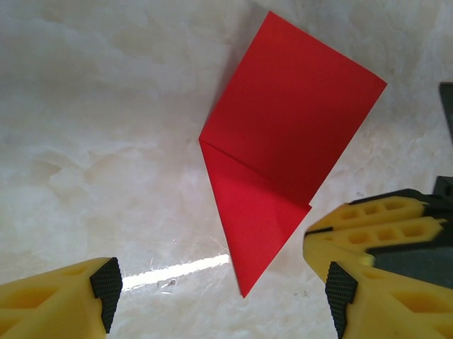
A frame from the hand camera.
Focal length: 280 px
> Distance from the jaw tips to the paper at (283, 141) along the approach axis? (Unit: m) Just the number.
0.125
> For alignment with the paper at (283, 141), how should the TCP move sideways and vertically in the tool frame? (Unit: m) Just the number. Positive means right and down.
0.043, -0.002
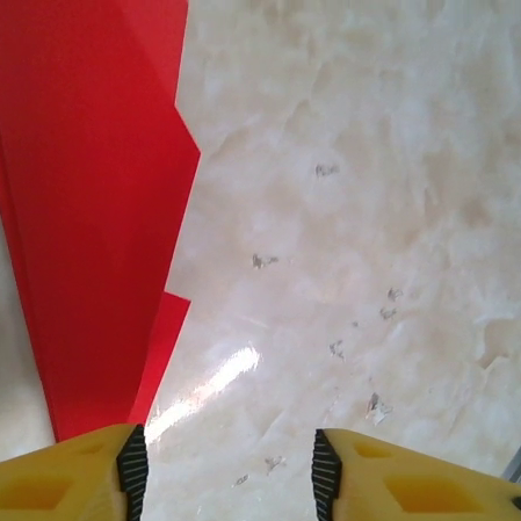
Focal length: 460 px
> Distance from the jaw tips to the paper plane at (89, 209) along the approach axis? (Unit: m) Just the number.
0.072
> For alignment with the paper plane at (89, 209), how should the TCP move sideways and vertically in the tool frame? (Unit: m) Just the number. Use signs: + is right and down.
-0.045, -0.029
